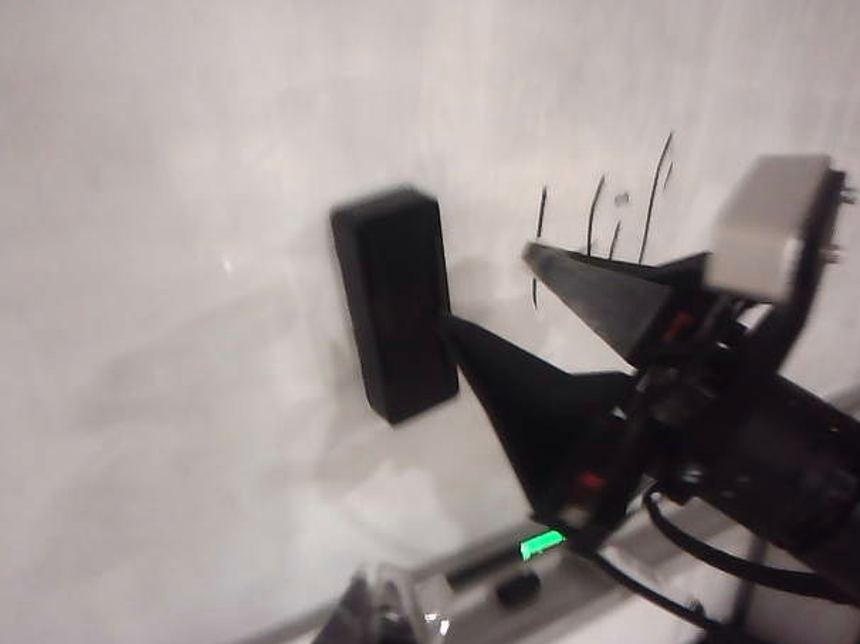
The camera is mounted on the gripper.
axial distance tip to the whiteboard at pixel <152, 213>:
21 cm
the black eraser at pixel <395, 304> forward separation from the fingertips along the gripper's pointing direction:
24 cm
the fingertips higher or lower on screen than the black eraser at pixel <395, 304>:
lower
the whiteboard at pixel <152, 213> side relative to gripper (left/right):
left
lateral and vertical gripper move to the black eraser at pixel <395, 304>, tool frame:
left 1 cm and down 7 cm
